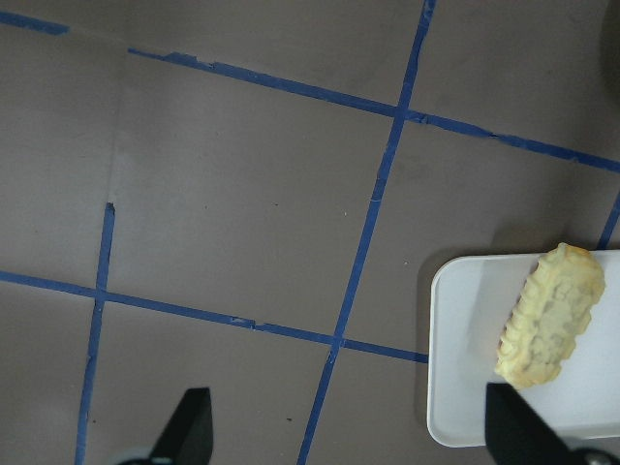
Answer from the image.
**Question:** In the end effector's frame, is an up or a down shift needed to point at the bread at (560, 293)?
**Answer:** down

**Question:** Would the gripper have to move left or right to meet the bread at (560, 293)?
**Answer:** right

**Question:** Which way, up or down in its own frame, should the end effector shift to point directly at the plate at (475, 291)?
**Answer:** down

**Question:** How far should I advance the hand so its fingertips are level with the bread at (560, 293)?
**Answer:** 26.0 cm

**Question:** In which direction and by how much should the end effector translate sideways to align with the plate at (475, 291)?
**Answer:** right: 15.3 cm

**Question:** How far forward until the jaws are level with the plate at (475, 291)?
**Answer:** 29.8 cm

